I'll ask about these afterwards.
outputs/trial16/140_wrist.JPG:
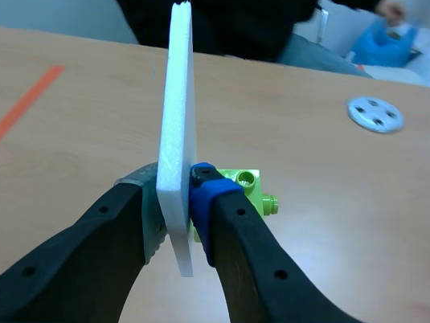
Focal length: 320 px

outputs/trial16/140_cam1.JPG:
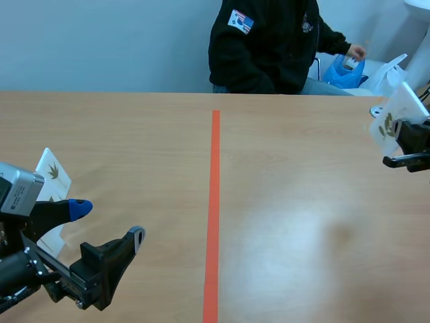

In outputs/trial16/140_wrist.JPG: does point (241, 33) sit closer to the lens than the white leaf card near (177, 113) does No.
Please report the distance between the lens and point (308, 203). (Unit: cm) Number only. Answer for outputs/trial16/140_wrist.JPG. 34.7
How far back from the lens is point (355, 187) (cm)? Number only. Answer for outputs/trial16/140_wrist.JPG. 36.9
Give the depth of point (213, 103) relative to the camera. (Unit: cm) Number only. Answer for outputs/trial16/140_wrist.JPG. 45.3
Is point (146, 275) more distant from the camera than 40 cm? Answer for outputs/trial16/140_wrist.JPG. No.
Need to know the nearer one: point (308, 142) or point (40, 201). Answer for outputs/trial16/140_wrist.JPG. point (40, 201)
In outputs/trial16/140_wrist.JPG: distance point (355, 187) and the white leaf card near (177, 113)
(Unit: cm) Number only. 32.6
